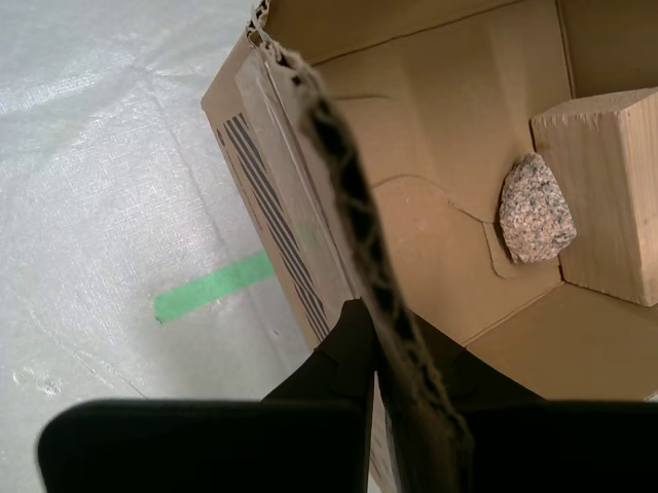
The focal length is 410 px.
Check if the spot at 105,22 is closer to camera than the spot at 482,376. Return a boolean. False
Find the distance between the spot at 61,165 and the spot at 140,243. About 6.6cm
How far off is the spot at 120,237 from whoever took this picture? About 25.3cm
How far apart, point to point, are the spot at 105,22 and the spot at 482,376? About 31.1cm
Report the depth value at the spot at 189,385. About 25.9cm
Tell me how far into the scene the spot at 103,294 sits, measured from the camera. About 24.8cm
What's the depth to the spot at 140,243? About 25.6cm
Let me know the depth of the spot at 61,165. About 24.6cm
